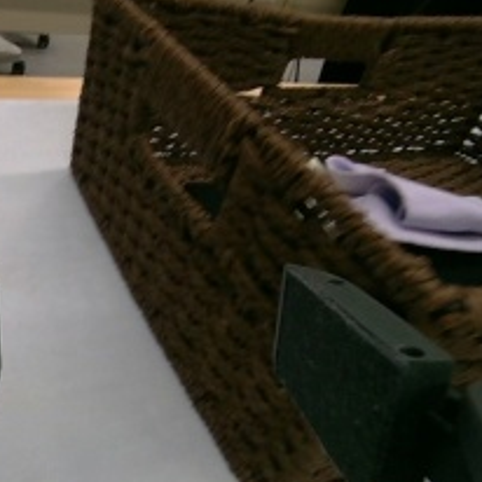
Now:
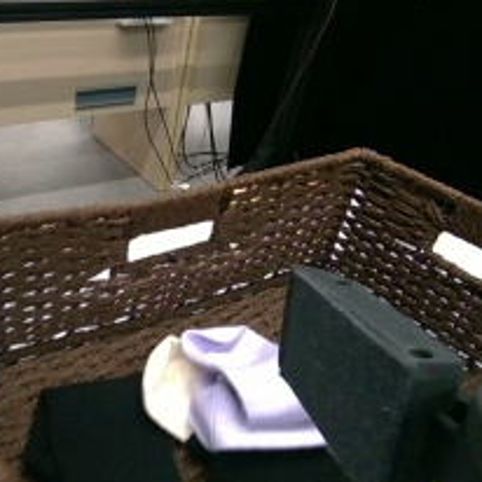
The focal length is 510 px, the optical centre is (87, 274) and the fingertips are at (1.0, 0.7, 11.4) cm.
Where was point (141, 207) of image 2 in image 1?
[312, 21]
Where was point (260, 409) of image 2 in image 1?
[421, 208]
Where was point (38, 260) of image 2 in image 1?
[203, 55]
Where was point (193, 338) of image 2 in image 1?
[337, 162]
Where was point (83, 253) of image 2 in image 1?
[244, 61]
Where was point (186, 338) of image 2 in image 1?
[330, 161]
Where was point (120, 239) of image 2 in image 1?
[283, 54]
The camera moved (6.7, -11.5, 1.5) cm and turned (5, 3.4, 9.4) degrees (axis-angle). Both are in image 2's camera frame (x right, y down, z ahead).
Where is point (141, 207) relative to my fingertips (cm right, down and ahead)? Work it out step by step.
Same point in image 1: (312, 21)
Lens distortion: small
Corrected for the turn = (312, 21) rotated by (-5, -3.4, -9.4) degrees = (231, 50)
Disparity in y = 50 − 207 = -157 px
Pixels from centre = 50 − 274 = -224 px
Depth = (focal length × move down − pixels from centre × move ahead) / disparity = (510 × (-11.5) − (-224) × 1.5) / (-157) = (-5865 − (-336)) / (-157) = -5529 / (-157) = 35.2 cm
Right of the camera = (x − centre x) × depth / focal length = (141 − 87) × 35.2 / 510 = 3.7 cm
Down from the camera = (y − centre y) × depth / focal length = (207 − 274) × 35.2 / 510 = -4.6 cm
From the fingertips = (right, down, depth) − fingertips = (3.7, -4.6, 35.2) − (1.0, 0.7, 11.4) = (2.7, -5.3, 23.8) cm
Between the fingers? no
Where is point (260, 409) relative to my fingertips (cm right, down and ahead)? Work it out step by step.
Same point in image 1: (421, 208)
Lens distortion: small
Corrected for the turn = (421, 208) rotated by (-5, -3.4, -9.4) degrees = (365, 206)
Disparity in y = 206 − 409 = -203 px
Pixels from centre = 206 − 274 = -68 px
Depth = (focal length × move down − pixels from centre × move ahead) / disparity = (510 × (-11.5) − (-68) × 1.5) / (-203) = (-5865 − (-102)) / (-203) = -5763 / (-203) = 28.4 cm
Right of the camera = (x − centre x) × depth / focal length = (260 − 87) × 28.4 / 510 = 9.6 cm
Down from the camera = (y − centre y) × depth / focal length = (409 − 274) × 28.4 / 510 = 7.5 cm
From the fingertips = (right, down, depth) − fingertips = (9.6, 7.5, 28.4) − (1.0, 0.7, 11.4) = (8.6, 6.8, 17.0) cm
Between the fingers? no
